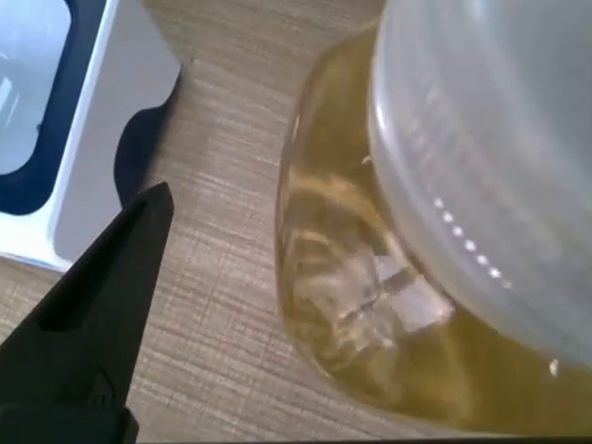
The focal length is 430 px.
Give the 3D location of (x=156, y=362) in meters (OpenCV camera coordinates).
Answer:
(-0.056, 0.057, 0.177)

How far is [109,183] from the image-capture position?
0.155 meters

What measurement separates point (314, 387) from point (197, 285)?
63 millimetres

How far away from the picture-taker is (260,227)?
7.38 inches

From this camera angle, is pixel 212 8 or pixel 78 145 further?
pixel 212 8

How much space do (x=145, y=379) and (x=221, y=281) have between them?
0.161 ft

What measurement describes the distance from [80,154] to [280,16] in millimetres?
125

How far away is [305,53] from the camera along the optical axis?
0.676 ft

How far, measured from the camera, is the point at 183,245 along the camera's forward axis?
18.7 centimetres

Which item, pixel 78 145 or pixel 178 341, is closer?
pixel 78 145

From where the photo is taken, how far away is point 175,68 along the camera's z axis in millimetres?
183

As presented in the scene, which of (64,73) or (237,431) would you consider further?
(237,431)

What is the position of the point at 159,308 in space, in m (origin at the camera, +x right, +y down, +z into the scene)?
(-0.057, 0.036, 0.182)

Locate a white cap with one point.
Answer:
(572, 153)

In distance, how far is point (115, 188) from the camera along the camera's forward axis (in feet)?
0.522

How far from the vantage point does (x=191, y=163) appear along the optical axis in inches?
7.67

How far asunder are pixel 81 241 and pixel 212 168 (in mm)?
66

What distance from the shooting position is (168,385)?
17.5cm
